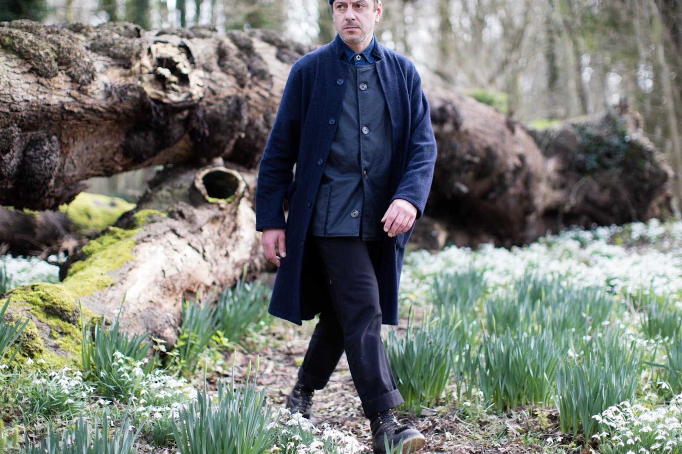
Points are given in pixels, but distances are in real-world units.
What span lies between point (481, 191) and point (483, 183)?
5.3 inches

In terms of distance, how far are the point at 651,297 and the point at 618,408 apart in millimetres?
2026

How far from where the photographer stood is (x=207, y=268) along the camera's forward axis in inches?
167

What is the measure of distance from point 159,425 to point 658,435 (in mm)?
1950

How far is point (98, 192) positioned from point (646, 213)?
2008 centimetres

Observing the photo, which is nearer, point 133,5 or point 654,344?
point 654,344

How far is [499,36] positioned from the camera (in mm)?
19383

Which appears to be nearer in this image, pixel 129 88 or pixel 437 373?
pixel 437 373

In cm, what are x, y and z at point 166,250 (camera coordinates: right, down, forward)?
(-113, 15, 395)

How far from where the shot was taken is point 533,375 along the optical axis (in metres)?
2.84

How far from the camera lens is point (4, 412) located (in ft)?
8.07

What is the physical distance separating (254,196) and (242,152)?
504 millimetres

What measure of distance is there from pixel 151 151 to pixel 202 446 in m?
2.84

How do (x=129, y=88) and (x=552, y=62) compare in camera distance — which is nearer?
(x=129, y=88)

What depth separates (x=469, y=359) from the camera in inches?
118

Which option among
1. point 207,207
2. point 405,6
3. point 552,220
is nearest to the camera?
point 207,207

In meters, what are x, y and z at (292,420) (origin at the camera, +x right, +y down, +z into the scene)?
(-0.19, 0.74, 2.35)

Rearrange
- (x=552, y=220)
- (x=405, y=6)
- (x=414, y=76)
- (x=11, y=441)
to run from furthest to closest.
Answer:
(x=405, y=6), (x=552, y=220), (x=414, y=76), (x=11, y=441)

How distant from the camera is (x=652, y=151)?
30.4 ft

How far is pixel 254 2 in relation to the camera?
1408 centimetres

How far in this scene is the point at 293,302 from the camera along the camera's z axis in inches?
104

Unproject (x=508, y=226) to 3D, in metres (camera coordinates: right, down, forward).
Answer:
(2.32, -0.01, 8.47)

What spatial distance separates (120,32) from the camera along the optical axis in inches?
166
